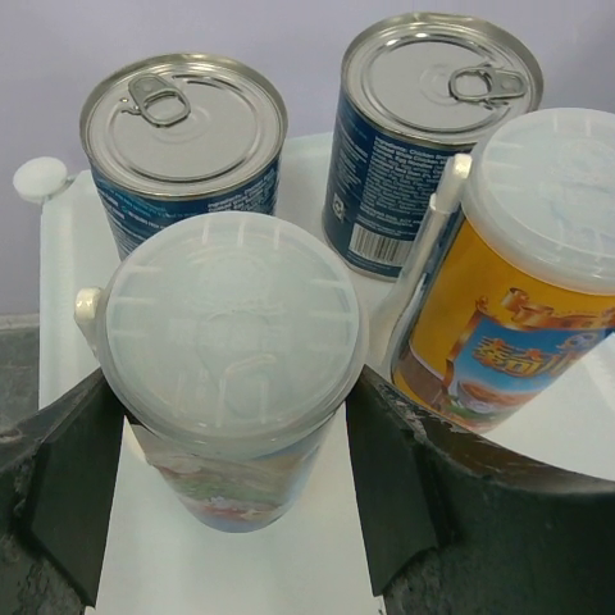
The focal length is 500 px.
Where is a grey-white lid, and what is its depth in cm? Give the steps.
Location: (436, 77)
Opposite edges: (345, 58), (540, 97)
Apparent size = √((540 - 345)² + (97 - 58)²) = 199 px
Real size ≈ 8.4 cm
Depth = focal length × real size / apparent size = 500 × 8.4 / 199 = 21.1 cm
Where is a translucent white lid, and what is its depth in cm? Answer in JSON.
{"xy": [556, 188], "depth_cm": 14.0}
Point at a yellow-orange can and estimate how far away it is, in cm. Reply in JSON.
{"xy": [541, 272], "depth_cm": 13.5}
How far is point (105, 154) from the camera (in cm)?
19.8
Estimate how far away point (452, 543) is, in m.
0.067
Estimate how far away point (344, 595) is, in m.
0.211
